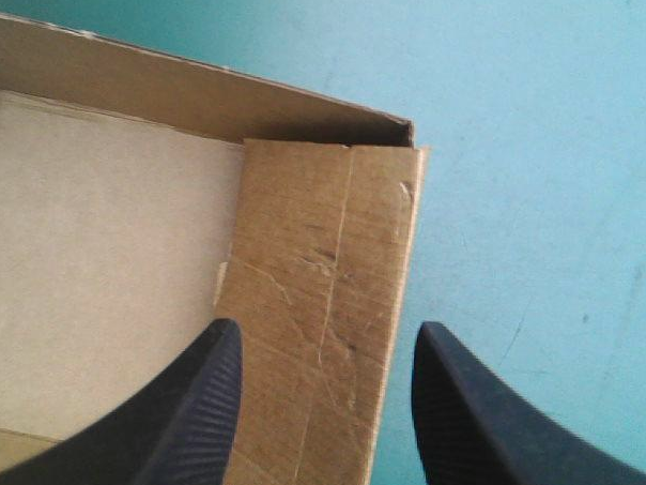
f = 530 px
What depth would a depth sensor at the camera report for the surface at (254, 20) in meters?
0.282 m
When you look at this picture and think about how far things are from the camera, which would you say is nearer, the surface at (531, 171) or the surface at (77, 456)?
the surface at (77, 456)
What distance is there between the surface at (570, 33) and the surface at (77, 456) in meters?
0.311 m
